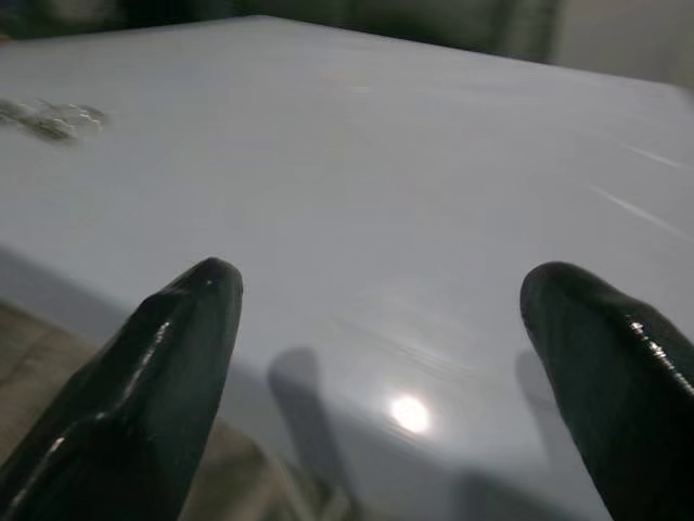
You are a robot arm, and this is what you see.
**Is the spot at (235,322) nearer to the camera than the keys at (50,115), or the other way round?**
The spot at (235,322), I think.

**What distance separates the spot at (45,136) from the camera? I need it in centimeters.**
The camera is 28.7 centimeters from the spot at (45,136).

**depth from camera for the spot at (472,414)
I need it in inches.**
5.0 inches.

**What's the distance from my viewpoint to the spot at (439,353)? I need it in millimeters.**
Estimated at 148 millimeters.

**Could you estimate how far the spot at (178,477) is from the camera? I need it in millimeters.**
Estimated at 69 millimeters.

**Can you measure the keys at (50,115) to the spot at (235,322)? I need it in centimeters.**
About 31.2 centimeters.

